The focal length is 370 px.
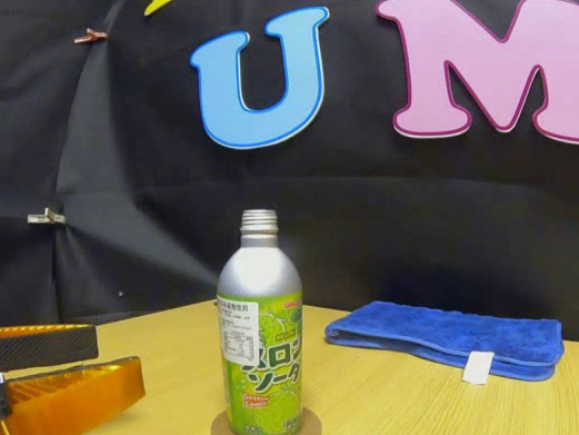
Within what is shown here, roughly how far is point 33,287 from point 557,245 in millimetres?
1302

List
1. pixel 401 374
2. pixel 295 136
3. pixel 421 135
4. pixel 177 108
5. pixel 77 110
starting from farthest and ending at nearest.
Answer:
1. pixel 77 110
2. pixel 177 108
3. pixel 295 136
4. pixel 421 135
5. pixel 401 374

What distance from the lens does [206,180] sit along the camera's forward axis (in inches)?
35.21

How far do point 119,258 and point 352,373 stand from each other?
88.2 centimetres

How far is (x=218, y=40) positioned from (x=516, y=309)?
965 mm

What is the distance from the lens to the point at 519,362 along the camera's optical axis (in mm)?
338

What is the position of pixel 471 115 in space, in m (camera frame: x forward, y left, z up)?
(0.502, -0.282, 0.202)

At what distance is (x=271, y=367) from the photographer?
232 mm

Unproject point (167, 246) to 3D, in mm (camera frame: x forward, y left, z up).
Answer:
(1010, 361, -84)

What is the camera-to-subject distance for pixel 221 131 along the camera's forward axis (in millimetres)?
840

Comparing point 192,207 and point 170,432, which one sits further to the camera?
point 192,207

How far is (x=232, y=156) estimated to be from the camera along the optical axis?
83.1cm

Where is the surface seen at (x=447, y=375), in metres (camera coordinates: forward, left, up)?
(0.362, -0.193, -0.211)

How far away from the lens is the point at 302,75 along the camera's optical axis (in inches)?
27.23

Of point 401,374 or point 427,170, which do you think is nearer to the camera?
point 401,374

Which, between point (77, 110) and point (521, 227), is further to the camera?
point (77, 110)

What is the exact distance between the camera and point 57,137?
3.358 feet

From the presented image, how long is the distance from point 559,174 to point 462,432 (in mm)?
435

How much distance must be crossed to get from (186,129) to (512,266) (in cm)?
84.5

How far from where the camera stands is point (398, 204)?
1.983 ft

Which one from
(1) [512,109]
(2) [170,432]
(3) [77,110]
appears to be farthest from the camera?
(3) [77,110]

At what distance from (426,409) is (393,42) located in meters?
0.65

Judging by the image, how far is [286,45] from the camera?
0.71m
